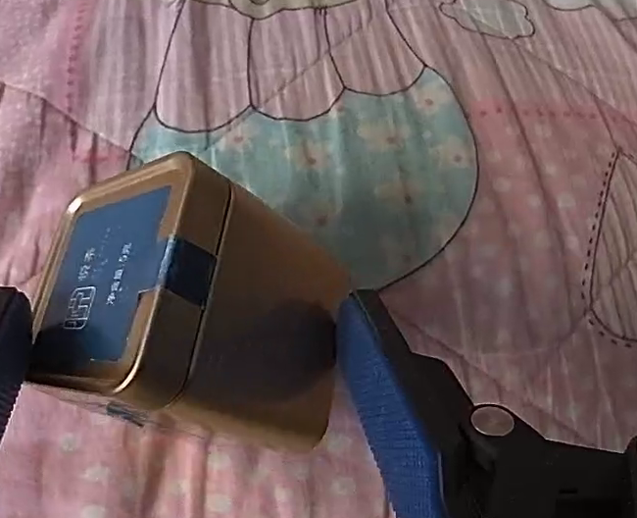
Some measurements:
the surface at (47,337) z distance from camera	4.2 in
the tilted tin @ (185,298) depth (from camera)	4.0 in
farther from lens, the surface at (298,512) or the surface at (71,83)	the surface at (71,83)
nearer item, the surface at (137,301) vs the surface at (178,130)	the surface at (137,301)
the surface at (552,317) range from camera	6.7 in
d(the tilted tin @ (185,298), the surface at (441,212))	4.0 in
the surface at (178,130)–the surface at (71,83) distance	1.7 in
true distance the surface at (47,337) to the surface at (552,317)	5.3 in
